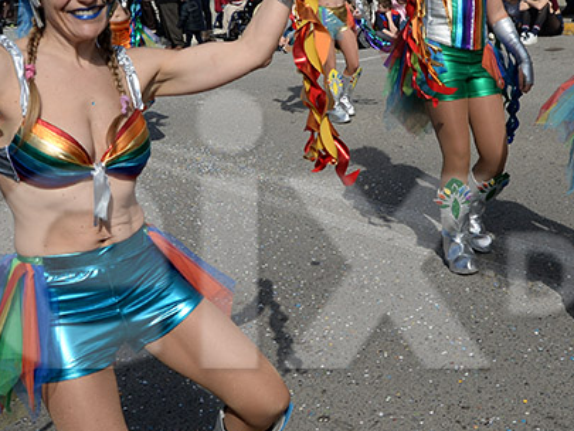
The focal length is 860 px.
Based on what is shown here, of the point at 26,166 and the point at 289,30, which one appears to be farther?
the point at 289,30

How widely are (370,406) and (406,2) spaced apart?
2110mm

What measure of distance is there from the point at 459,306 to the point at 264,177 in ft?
9.71

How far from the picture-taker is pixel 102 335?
2.49 meters

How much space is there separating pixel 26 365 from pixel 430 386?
1792 mm

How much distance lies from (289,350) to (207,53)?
1820 mm

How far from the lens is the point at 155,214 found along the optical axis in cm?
640

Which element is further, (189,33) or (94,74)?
(189,33)

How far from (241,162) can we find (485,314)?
3755mm

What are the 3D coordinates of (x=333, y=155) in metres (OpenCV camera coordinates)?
(0.20, -0.26, 3.61)

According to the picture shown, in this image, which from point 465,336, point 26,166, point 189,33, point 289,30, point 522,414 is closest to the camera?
point 26,166

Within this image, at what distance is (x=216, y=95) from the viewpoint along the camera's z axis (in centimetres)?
1070

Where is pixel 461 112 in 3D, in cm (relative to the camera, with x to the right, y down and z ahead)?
(90, -53, 435)

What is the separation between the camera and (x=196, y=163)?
303 inches

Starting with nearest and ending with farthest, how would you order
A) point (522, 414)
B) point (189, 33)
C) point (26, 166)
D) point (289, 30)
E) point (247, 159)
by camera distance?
point (26, 166) < point (522, 414) < point (247, 159) < point (289, 30) < point (189, 33)

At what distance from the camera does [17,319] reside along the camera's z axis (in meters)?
2.46

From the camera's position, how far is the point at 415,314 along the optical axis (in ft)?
14.0

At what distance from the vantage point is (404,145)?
729 cm

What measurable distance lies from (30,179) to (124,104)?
356 millimetres

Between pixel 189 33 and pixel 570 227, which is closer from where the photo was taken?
pixel 570 227

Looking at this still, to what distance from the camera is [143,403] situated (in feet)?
12.8

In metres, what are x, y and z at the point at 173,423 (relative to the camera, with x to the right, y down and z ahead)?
(-0.46, 0.85, 3.71)

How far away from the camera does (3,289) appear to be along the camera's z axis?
2511 mm
